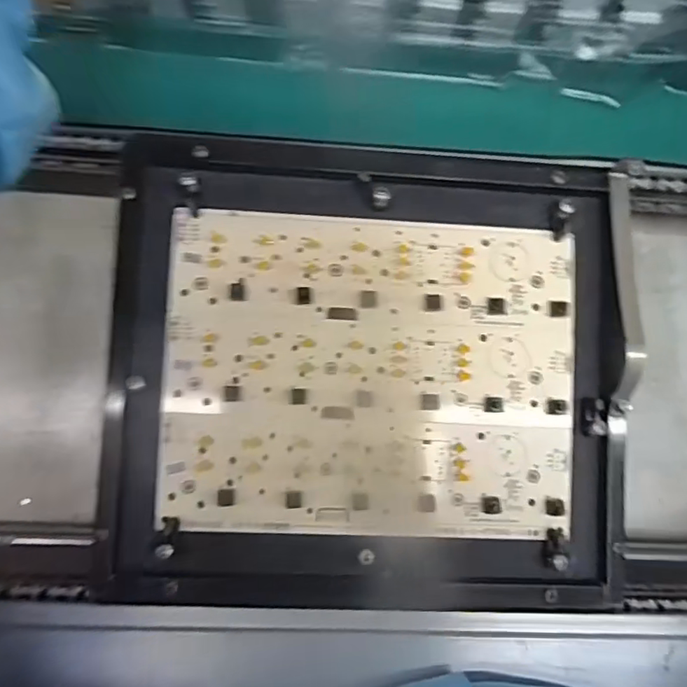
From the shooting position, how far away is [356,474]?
286 millimetres

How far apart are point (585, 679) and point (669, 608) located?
0.064m

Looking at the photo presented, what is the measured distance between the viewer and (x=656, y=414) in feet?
1.323

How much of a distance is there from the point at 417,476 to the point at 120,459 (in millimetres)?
152

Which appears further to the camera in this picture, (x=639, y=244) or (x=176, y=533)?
(x=639, y=244)

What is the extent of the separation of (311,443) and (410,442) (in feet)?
0.172

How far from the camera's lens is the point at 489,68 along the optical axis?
0.304 meters

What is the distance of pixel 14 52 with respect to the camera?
0.164 metres

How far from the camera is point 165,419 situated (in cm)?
28.4

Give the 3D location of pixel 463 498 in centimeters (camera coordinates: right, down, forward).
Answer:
(6.4, 8.3, 28.5)

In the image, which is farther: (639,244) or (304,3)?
(639,244)

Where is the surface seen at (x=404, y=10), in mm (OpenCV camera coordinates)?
(31, -168, 287)

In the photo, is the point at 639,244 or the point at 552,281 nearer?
the point at 552,281

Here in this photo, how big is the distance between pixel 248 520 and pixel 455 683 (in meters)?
0.126

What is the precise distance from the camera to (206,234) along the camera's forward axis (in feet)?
0.975

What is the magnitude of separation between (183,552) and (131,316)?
0.123 meters

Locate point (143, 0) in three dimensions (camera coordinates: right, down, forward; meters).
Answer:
(-0.099, -0.169, 0.286)

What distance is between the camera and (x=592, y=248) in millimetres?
300

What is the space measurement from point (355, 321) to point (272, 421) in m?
0.069

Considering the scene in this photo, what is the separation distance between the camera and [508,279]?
300mm

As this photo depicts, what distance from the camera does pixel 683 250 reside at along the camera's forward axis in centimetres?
41.9
